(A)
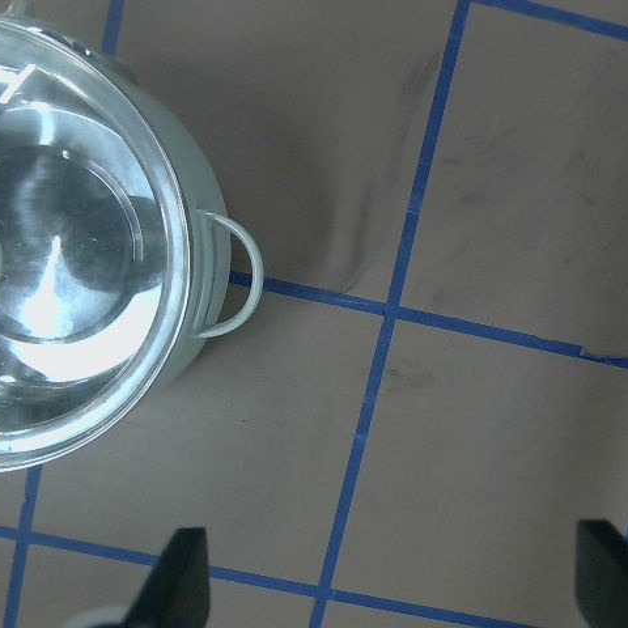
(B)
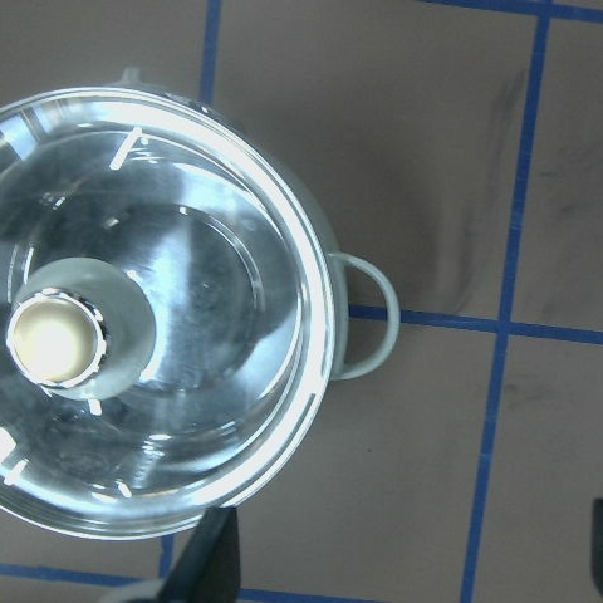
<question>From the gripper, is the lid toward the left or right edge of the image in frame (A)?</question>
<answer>left</answer>
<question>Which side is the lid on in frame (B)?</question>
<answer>left</answer>
